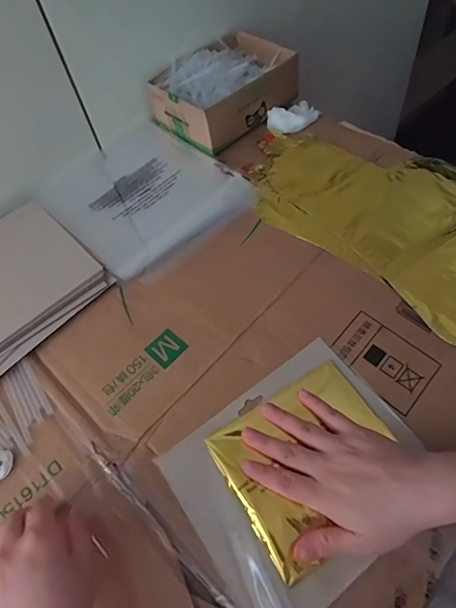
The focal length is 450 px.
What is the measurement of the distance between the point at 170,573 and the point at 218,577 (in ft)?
0.125

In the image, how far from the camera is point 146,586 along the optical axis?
36.9 cm

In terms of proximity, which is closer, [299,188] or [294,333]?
[294,333]

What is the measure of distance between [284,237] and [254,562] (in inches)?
12.76

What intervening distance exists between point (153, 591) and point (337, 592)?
139 millimetres

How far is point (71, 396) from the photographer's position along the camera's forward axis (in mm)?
453

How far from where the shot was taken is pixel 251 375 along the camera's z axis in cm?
44.5

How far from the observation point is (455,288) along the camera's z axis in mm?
473

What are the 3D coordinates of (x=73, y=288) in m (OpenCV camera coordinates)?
(-0.172, -0.018, 0.503)

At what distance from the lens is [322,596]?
14.01 inches

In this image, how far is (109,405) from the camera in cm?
44.2

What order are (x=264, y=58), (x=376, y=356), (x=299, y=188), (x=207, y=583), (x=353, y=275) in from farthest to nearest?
(x=264, y=58), (x=299, y=188), (x=353, y=275), (x=376, y=356), (x=207, y=583)

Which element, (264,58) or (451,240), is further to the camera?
(264,58)

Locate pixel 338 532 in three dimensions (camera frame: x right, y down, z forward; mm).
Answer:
(84, 172, 356)

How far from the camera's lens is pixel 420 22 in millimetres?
960

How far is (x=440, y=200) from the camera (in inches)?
21.04

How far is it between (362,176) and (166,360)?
0.332 m

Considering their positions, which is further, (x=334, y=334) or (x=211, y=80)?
(x=211, y=80)

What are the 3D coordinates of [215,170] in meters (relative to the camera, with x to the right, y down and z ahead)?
(-0.017, -0.181, 0.591)

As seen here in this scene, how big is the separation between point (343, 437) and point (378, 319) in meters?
0.134

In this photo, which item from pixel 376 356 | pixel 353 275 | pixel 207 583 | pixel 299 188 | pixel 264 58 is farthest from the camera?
pixel 264 58

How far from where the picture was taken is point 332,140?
612mm

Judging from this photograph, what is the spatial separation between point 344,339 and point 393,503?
15.8 cm
